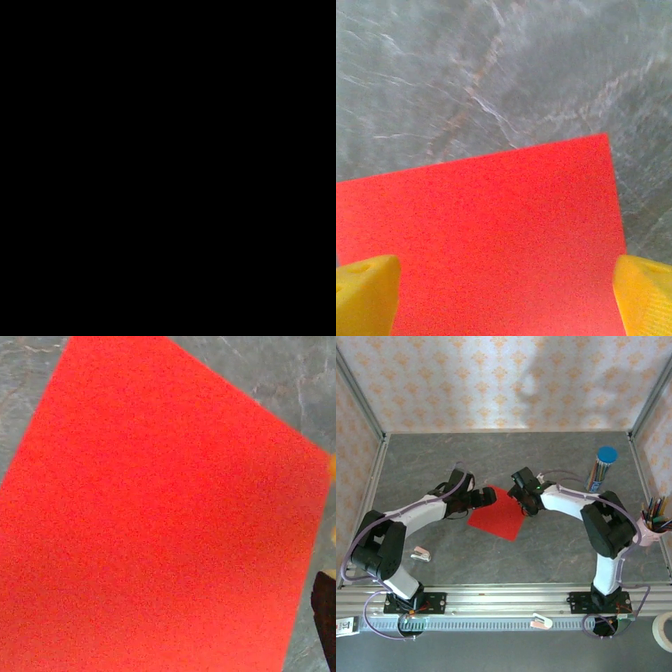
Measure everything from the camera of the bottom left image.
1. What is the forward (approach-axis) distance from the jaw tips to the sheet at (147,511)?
approx. 7.4 cm
